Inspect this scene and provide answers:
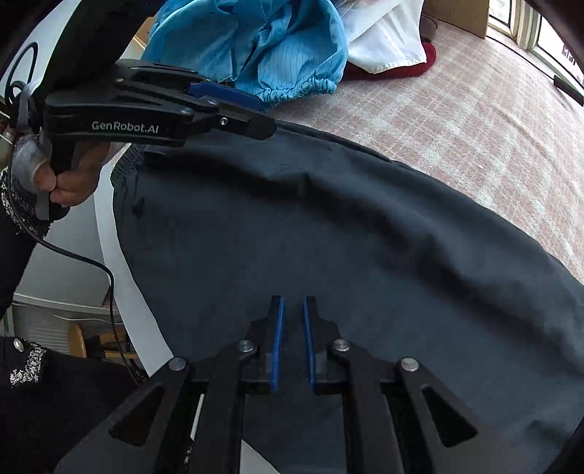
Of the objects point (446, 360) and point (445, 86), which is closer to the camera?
point (446, 360)

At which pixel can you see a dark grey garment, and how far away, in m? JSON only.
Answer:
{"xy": [328, 237], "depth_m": 0.165}

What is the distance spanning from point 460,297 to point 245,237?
0.567ft

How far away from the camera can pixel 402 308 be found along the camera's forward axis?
137 millimetres

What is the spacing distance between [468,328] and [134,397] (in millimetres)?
189

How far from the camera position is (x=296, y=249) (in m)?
0.169

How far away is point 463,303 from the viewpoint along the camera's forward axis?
0.121 metres

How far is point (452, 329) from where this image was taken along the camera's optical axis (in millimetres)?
120

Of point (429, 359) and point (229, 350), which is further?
point (429, 359)

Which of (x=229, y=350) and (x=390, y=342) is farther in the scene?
(x=390, y=342)

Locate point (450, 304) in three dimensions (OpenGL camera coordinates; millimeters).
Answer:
(111, -43, -125)

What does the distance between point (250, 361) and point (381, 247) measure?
117mm

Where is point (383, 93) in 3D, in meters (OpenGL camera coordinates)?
(0.103, 0.169, -0.196)

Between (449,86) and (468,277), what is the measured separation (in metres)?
0.233

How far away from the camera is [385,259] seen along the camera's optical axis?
0.150 metres

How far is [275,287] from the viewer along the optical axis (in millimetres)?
163

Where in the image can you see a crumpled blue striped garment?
(263, 43)

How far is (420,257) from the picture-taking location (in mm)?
138

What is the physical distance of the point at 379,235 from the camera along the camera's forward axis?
0.151m
